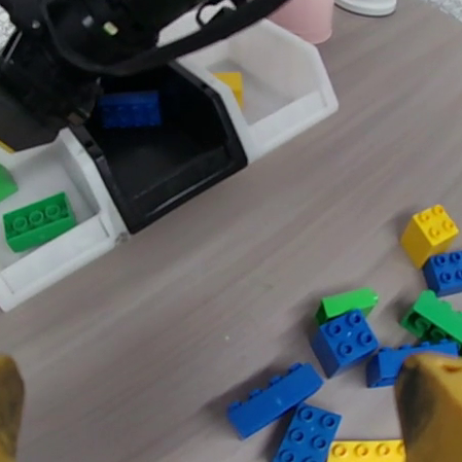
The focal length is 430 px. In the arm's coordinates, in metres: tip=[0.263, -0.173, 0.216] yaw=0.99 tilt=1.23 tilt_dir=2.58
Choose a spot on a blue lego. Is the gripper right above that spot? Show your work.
Blue lego: at (289, 389)
Going straight down, the gripper lands at: (221, 460)
Gap right in the picture: about 0.045 m
Gap up in the picture: about 0.044 m
Picture right, in the arm's axes = (cos(yaw), sin(yaw)) = (cos(0.99), sin(0.99)) = (0.549, 0.836)
Picture up, in the arm's axes = (-sin(yaw), cos(yaw)) = (-0.836, 0.549)
Move = gap right * picture right + gap up * picture up = 0.045 * (0.549, 0.836) + 0.044 * (-0.836, 0.549) = (-0.012, 0.062) m
Target = tip + move = (0.263, -0.173) + (-0.012, 0.062) = (0.251, -0.111) m
Length of the move = sqrt((-0.012)^2 + 0.062^2) = 0.063 m
Lined up (within 0.02 m)? 0.063 >= 0.02, so no
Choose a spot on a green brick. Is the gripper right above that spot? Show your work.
Green brick: at (361, 299)
Going straight down, the gripper lands at: (221, 460)
Gap right in the picture: about 0.104 m
Gap up in the picture: about 0.104 m
Picture right, in the arm's axes = (cos(yaw), sin(yaw)) = (cos(0.99), sin(0.99)) = (0.549, 0.836)
Picture up, in the arm's axes = (-sin(yaw), cos(yaw)) = (-0.836, 0.549)
Move = gap right * picture right + gap up * picture up = 0.104 * (0.549, 0.836) + 0.104 * (-0.836, 0.549) = (-0.030, 0.144) m
Target = tip + move = (0.263, -0.173) + (-0.030, 0.144) = (0.233, -0.029) m
Length of the move = sqrt((-0.030)^2 + 0.144^2) = 0.147 m
Lined up (within 0.02 m)? 0.147 >= 0.02, so no
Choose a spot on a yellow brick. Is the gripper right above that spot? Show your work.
Yellow brick: at (430, 235)
Going straight down, the gripper lands at: (221, 460)
Gap right in the picture: about 0.171 m
Gap up in the picture: about 0.147 m
Picture right, in the arm's axes = (cos(yaw), sin(yaw)) = (cos(0.99), sin(0.99)) = (0.549, 0.836)
Picture up, in the arm's axes = (-sin(yaw), cos(yaw)) = (-0.836, 0.549)
Move = gap right * picture right + gap up * picture up = 0.171 * (0.549, 0.836) + 0.147 * (-0.836, 0.549) = (-0.029, 0.224) m
Target = tip + move = (0.263, -0.173) + (-0.029, 0.224) = (0.234, 0.051) m
Length of the move = sqrt((-0.029)^2 + 0.224^2) = 0.226 m
Lined up (within 0.02 m)? 0.226 >= 0.02, so no
